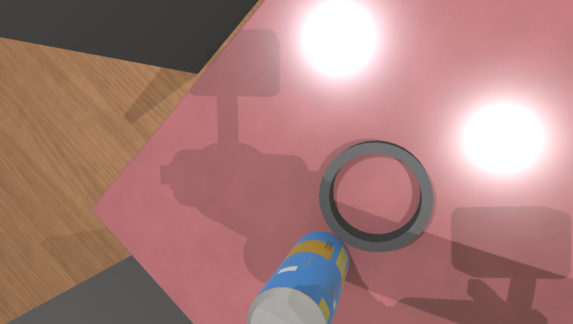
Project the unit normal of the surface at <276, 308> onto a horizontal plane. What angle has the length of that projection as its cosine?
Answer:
Approximately 90°.
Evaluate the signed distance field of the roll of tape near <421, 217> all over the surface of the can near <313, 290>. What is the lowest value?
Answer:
Approximately 0.7 centimeters.
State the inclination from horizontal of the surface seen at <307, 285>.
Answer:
Approximately 90°.
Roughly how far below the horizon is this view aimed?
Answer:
Approximately 74°.
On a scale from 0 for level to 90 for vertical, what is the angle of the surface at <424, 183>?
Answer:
Approximately 0°.
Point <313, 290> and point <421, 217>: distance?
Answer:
Approximately 12.2 centimeters.
